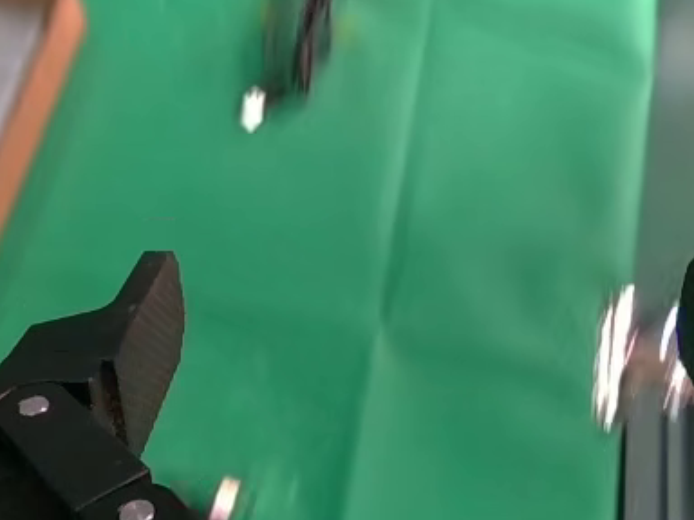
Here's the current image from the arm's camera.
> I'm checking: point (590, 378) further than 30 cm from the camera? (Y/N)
Y
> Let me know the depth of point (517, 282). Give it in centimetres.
45.9 cm
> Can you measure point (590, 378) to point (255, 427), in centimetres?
18.9 cm
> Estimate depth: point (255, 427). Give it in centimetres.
42.8 cm
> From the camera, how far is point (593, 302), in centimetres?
45.8 cm
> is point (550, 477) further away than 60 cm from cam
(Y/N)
N
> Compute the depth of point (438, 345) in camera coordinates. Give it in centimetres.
44.6 cm
